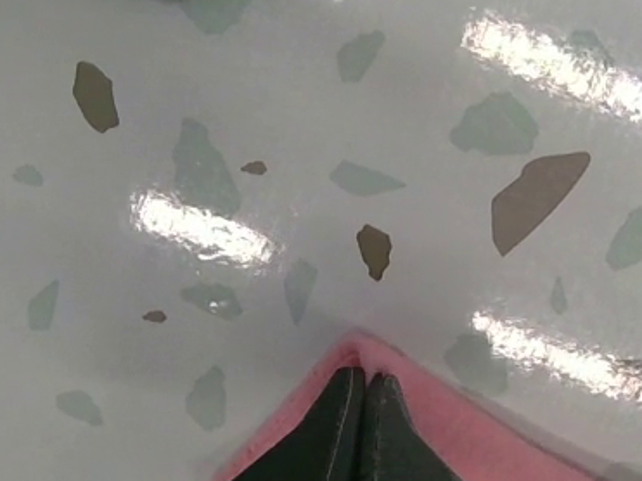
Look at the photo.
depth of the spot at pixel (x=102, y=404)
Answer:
16.6 centimetres
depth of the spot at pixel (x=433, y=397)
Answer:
15.5 centimetres
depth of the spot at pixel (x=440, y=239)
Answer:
14.6 centimetres
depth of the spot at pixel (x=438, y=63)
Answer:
13.6 centimetres
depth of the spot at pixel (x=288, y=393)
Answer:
16.0 centimetres
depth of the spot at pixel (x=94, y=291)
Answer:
15.8 centimetres
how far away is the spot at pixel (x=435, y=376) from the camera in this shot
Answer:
15.5 centimetres
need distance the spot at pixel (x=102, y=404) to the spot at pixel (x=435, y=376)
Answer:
7.9 centimetres
